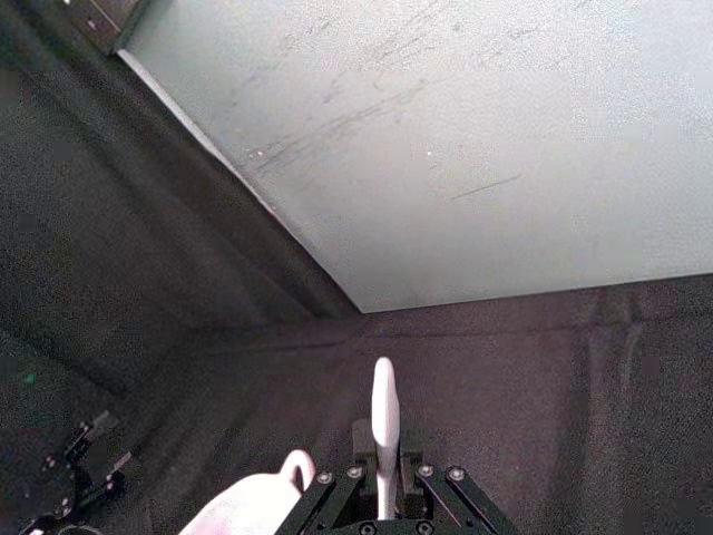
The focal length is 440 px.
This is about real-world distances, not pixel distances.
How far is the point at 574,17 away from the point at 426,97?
20.6 cm

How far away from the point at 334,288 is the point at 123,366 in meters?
0.481

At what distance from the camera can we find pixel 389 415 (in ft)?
0.483

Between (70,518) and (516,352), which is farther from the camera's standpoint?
(70,518)

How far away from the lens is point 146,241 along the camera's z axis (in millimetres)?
893

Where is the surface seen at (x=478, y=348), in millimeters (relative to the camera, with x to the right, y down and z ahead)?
(107, 70, 381)

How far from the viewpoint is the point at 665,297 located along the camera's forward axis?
0.999 ft

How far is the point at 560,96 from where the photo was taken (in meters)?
0.550

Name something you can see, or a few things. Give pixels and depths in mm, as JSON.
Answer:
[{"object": "spoon", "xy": [383, 429], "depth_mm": 145}]

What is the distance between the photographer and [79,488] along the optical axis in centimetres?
43.2

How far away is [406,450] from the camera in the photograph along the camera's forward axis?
14.2 cm

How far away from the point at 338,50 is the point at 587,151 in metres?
0.376

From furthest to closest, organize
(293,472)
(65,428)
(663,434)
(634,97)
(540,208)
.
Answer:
(65,428)
(540,208)
(634,97)
(293,472)
(663,434)

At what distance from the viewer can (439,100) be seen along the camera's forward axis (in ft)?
2.046

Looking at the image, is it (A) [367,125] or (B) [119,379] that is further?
(B) [119,379]

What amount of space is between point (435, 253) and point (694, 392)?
61.2 centimetres

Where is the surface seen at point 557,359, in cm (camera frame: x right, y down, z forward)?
(15.1, 6.8, 32.6)

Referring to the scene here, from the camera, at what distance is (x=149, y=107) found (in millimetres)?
840
